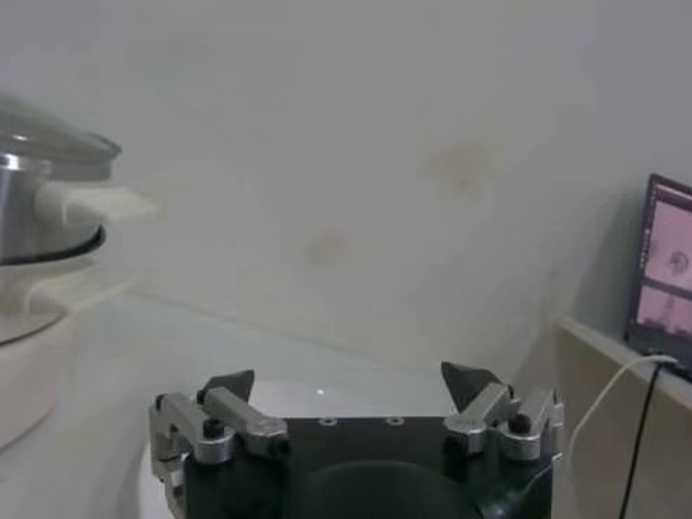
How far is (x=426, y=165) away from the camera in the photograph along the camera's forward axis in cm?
69.7

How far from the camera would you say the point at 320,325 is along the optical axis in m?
0.713

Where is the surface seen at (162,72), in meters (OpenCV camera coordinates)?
(-0.250, -0.254, 0.625)

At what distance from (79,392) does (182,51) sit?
1.501 ft

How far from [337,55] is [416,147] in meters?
0.170

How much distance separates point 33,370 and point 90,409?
93 mm

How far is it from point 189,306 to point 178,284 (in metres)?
0.037

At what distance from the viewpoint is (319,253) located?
69.5 centimetres

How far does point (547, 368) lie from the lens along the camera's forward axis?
2.600ft

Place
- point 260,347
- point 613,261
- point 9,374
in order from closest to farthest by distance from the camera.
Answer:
point 9,374 < point 260,347 < point 613,261

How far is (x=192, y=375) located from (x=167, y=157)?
31.6cm

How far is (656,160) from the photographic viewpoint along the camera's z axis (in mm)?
753

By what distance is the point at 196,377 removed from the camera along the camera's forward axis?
500mm

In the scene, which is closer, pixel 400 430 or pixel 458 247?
pixel 400 430

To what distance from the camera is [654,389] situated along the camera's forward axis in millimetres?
552

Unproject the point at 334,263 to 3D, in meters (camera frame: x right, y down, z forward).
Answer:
(-0.018, 0.005, 0.701)

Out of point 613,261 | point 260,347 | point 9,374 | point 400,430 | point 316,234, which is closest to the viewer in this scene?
point 400,430

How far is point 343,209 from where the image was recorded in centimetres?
69.0

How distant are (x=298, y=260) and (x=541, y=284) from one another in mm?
396

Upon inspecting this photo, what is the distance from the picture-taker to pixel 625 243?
2.529 feet

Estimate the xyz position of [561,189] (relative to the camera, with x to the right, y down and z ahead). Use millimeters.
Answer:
(336, -109, 737)

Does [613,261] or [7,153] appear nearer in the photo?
[7,153]

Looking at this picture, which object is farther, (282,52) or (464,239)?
(464,239)
